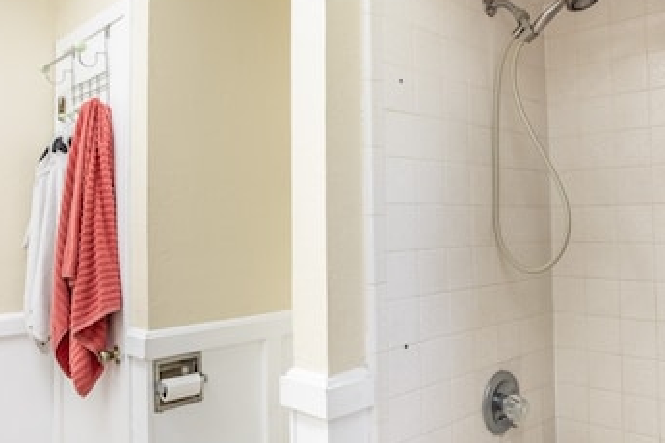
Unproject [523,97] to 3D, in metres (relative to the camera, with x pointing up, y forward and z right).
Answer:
(0.36, 1.61, 0.56)

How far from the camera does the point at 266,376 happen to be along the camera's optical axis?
2138 millimetres

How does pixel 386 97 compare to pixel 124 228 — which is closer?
pixel 386 97

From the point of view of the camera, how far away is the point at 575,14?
5.36 feet

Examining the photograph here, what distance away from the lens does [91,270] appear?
2052 mm

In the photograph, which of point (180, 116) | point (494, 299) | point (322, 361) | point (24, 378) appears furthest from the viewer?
point (24, 378)

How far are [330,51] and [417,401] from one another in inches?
30.6

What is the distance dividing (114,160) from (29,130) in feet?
2.19

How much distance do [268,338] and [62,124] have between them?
47.1 inches

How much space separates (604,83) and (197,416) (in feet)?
5.47

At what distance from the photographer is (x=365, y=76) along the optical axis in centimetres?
125

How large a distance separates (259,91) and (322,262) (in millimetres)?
1193

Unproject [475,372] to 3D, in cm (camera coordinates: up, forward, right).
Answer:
(-38, 139, 36)

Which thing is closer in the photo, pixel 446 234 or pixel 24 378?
pixel 446 234

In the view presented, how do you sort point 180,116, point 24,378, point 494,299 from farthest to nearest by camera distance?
1. point 24,378
2. point 180,116
3. point 494,299

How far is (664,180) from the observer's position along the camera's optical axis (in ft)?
4.70

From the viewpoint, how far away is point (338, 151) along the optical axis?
3.89ft

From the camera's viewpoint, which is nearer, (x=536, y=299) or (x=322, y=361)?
(x=322, y=361)

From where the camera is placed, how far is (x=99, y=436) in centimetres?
218

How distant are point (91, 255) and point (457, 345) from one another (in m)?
1.31

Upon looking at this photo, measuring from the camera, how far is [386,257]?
48.5 inches

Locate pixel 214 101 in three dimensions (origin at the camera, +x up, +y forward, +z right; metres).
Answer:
(0.41, 2.07, -0.38)

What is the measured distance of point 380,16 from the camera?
1271mm
